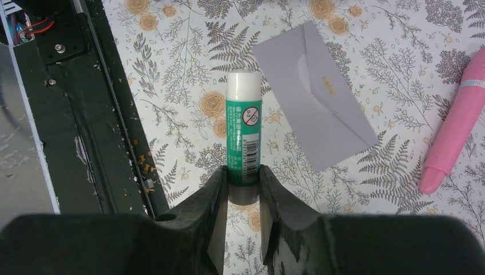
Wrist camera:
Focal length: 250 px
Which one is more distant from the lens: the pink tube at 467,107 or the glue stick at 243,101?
The pink tube
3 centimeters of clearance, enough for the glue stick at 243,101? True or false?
True
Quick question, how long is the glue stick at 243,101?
7.3 centimeters
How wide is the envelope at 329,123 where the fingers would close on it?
10.9 centimeters
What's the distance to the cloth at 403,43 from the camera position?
39.2 centimeters
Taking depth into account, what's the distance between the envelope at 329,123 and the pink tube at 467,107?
19.0 centimeters
